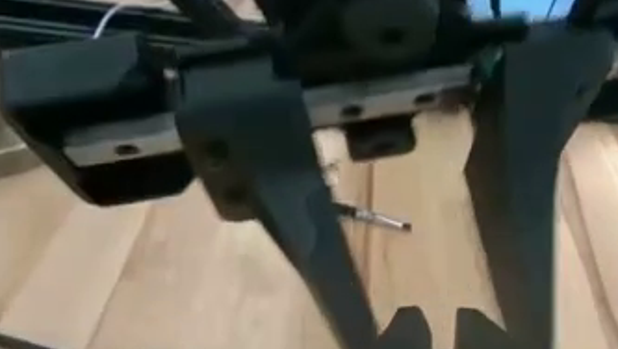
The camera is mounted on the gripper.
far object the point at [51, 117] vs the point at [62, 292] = The point at [62, 292].
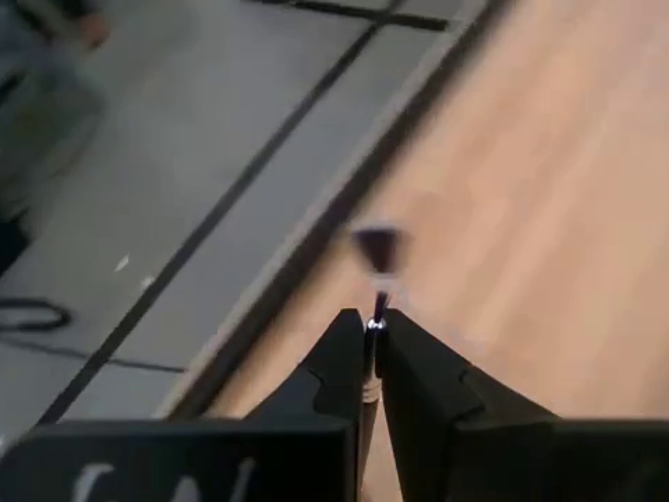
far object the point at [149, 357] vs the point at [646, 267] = The point at [149, 357].
